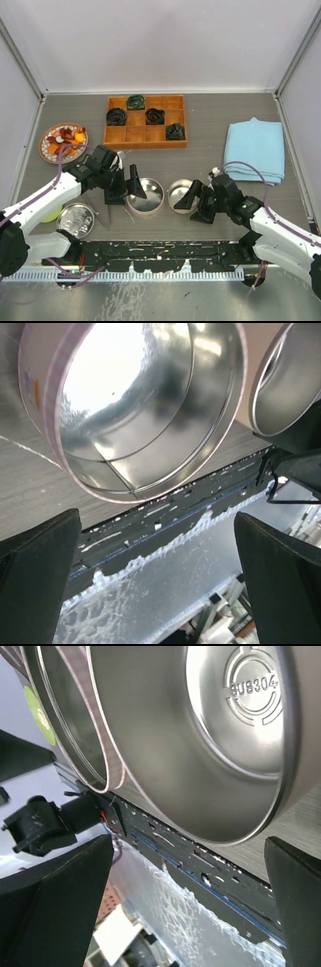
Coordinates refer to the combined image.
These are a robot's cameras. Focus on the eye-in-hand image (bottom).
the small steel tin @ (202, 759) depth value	16.4 centimetres
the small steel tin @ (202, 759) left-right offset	Right: 0.9 centimetres
